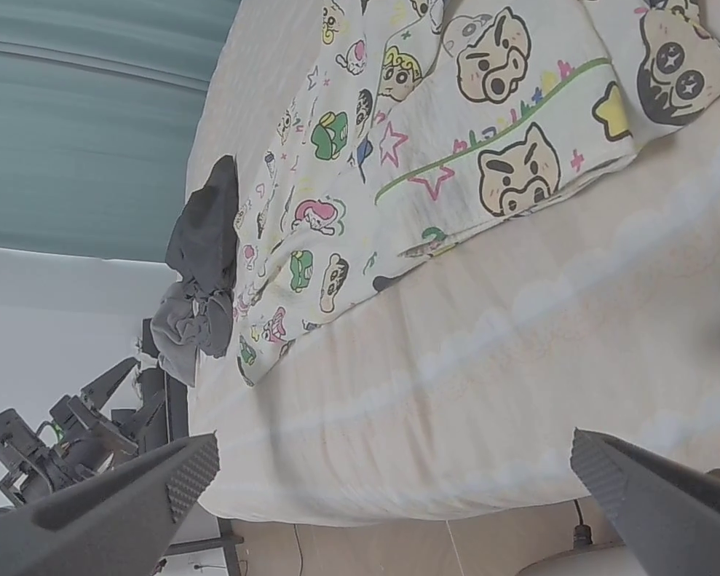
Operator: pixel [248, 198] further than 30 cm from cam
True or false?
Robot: true
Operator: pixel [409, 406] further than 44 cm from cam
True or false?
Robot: false
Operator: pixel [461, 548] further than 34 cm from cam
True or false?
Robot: true
